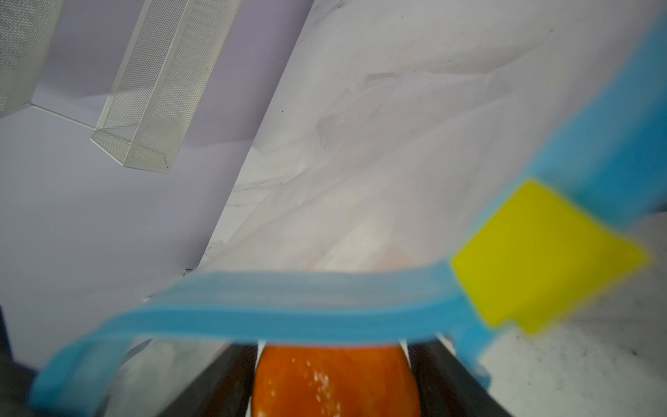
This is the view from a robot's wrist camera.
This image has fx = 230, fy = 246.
- How far apart are the jaw tips and the orange fruit located at x=309, y=381?
- 24 mm
